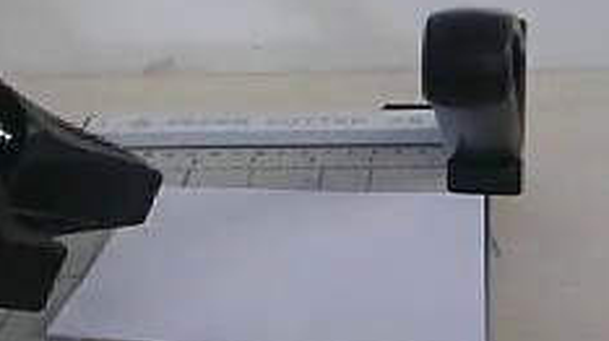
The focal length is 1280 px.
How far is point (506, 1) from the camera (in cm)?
67.9
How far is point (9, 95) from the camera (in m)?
0.38
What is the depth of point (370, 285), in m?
0.45
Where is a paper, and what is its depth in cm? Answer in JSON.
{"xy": [230, 269], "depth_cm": 46.7}
